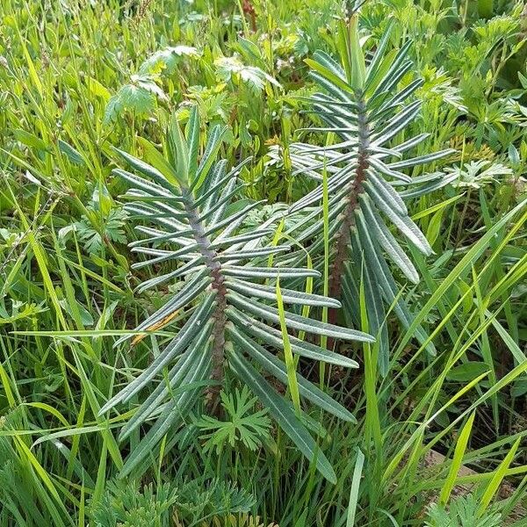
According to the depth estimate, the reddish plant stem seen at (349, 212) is 38.5 inches from the camera.
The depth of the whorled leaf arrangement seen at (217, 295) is 35.3 inches.
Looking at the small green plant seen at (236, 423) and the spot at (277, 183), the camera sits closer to the small green plant seen at (236, 423).
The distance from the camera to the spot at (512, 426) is 40.1 inches.
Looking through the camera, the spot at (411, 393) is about 40.3 inches away.
